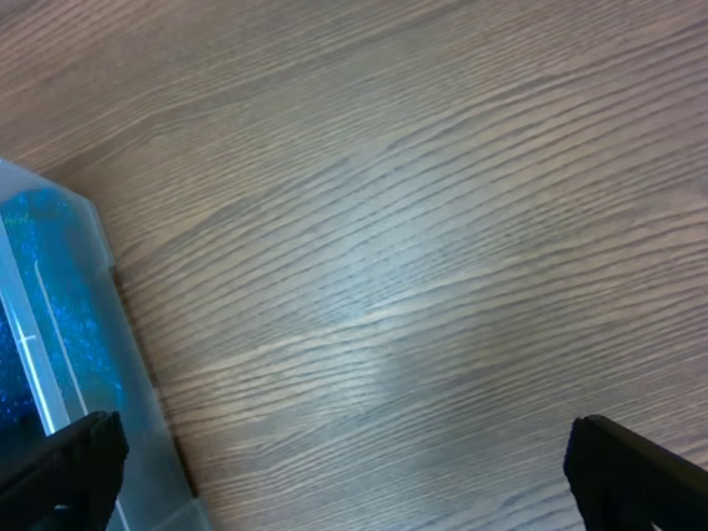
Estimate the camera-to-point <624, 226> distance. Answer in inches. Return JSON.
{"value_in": 14.0}
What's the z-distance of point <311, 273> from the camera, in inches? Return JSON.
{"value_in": 15.2}
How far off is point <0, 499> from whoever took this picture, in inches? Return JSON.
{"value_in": 2.4}
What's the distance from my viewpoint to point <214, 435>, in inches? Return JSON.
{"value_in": 15.2}
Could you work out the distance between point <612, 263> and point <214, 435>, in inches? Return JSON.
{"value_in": 13.3}
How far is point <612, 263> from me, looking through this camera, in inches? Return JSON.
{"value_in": 13.9}
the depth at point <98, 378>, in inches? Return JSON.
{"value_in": 12.4}
